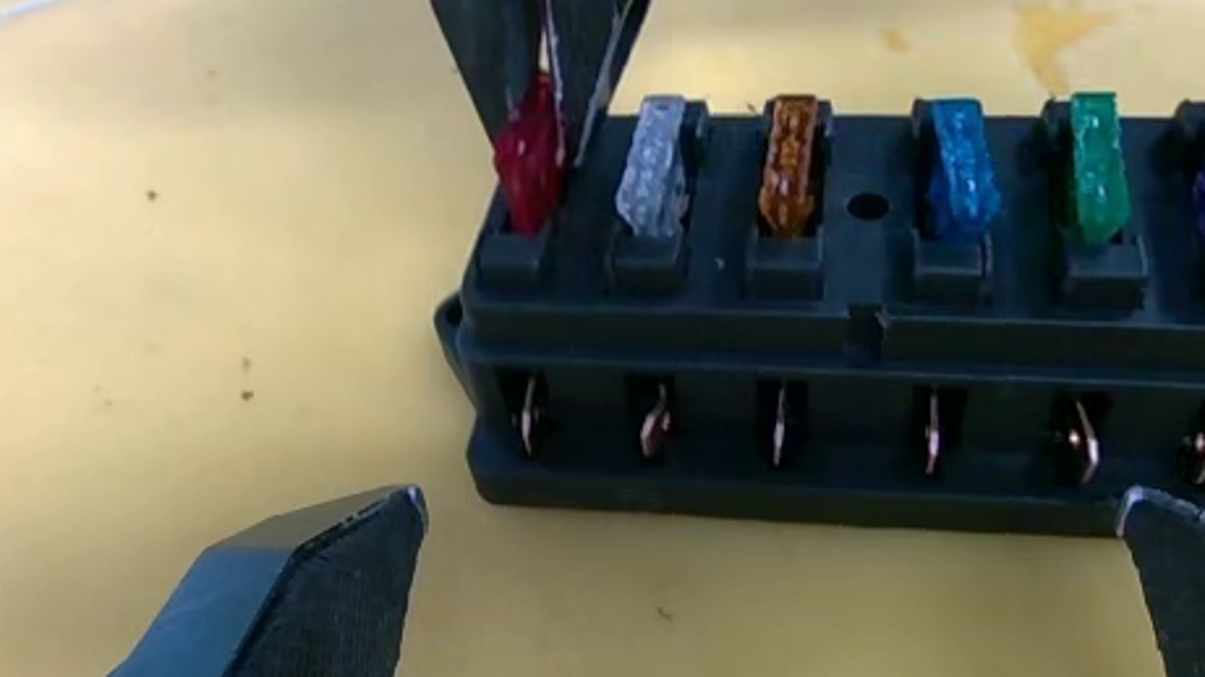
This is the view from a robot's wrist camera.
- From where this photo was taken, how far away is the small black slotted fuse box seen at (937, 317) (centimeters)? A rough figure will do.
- Approximately 11 centimeters.
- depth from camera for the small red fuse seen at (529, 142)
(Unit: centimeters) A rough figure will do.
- Approximately 11 centimeters.
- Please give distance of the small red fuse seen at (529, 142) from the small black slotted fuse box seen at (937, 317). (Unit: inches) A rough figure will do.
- Approximately 2 inches.
